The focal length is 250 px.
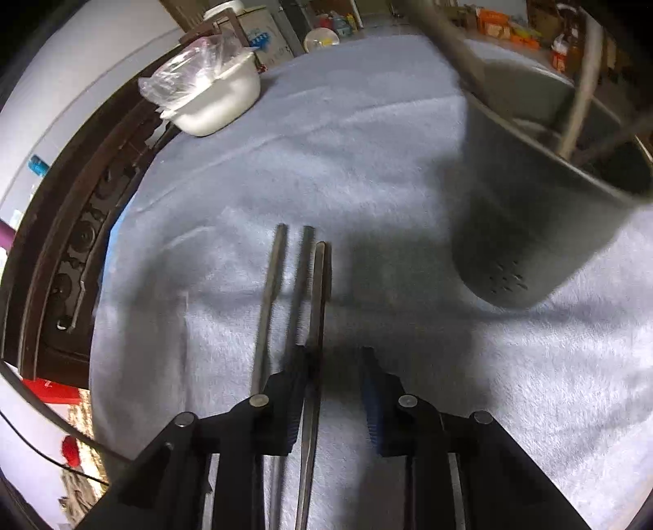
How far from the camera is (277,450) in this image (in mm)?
62

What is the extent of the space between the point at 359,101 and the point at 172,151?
367 millimetres

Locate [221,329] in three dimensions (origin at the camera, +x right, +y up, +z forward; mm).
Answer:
(-76, -29, 163)

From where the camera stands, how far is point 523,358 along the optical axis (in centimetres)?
9.8

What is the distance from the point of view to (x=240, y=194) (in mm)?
214

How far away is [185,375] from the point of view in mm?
159

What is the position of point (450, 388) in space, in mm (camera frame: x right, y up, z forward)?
(60, -50, 108)

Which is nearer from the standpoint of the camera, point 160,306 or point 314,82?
point 160,306

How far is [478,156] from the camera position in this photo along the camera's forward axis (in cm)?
6.2

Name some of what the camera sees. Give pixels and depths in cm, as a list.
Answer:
- tabletop (408, 163): 16.8 cm

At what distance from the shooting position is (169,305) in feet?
0.629

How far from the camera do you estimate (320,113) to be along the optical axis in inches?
9.18

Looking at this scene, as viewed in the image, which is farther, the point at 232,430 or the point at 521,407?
the point at 521,407

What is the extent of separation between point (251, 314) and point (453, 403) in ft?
0.433

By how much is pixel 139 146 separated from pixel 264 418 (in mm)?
599

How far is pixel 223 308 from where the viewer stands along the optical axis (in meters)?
0.169

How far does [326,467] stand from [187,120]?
1.455 feet

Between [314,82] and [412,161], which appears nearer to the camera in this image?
[412,161]
